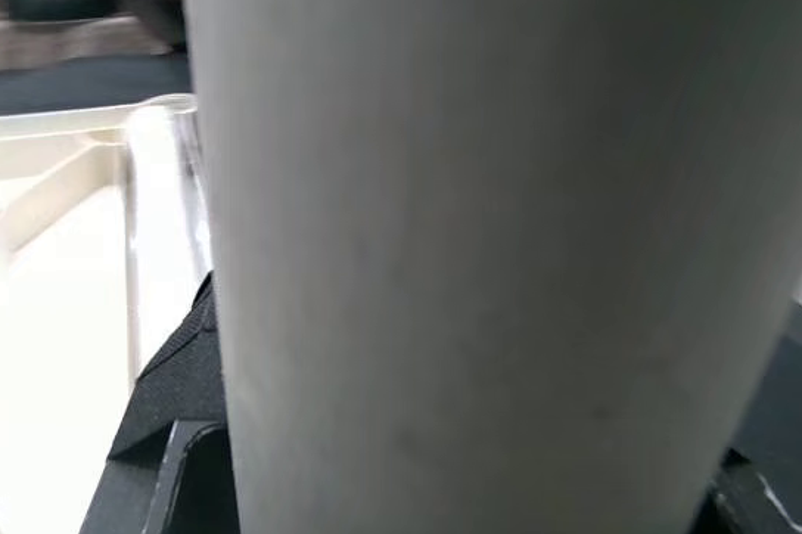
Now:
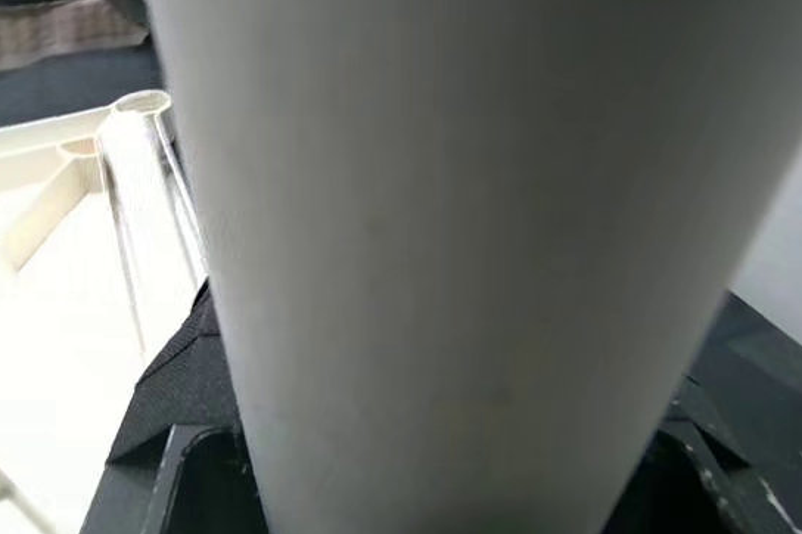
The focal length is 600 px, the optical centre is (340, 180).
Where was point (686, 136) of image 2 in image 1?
out of view
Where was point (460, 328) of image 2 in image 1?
out of view
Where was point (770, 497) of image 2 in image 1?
on the gripper
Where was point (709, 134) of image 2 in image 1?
out of view
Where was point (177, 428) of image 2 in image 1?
on the gripper
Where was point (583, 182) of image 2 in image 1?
out of view
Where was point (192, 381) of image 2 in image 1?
on the gripper
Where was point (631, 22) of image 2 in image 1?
out of view
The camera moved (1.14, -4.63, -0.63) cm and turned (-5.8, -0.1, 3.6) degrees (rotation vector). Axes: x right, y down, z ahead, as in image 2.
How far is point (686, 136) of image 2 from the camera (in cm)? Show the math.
Match in image 1: out of view, so can't triangulate
Depth ~ 4.4 cm
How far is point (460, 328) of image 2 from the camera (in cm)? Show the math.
Match in image 1: out of view, so can't triangulate
Depth ~ 5.0 cm
